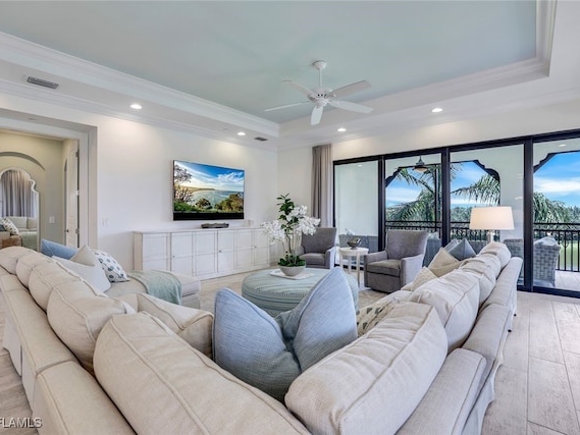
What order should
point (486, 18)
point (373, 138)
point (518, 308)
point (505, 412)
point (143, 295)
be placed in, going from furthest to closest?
1. point (373, 138)
2. point (518, 308)
3. point (486, 18)
4. point (505, 412)
5. point (143, 295)

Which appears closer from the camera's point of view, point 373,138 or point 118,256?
point 118,256

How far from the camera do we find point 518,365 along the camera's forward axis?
2311 millimetres

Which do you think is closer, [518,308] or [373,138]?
[518,308]

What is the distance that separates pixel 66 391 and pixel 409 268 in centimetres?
398

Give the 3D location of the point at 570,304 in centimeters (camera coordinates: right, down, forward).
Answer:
(342, 105, 375)

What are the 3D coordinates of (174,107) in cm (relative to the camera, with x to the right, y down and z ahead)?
(-164, -158, 454)

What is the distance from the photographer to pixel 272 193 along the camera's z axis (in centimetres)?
702

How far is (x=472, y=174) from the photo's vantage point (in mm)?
4848

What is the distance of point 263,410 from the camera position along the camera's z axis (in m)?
0.55

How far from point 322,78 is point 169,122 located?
2.62 m

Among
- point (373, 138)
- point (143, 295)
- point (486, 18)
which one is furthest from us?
point (373, 138)

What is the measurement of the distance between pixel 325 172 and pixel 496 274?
182 inches

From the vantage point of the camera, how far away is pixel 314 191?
645 centimetres

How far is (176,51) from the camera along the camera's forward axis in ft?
11.2

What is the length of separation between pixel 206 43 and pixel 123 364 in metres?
3.32

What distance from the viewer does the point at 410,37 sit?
3109 millimetres

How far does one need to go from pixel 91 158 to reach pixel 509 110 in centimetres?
599

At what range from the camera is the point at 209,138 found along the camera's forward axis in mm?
5843

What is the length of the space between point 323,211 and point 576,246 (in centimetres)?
389

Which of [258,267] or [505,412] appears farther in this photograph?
[258,267]

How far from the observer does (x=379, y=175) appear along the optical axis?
5.76 m

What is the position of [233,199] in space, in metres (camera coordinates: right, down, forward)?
(-1.09, -0.36, 6.16)
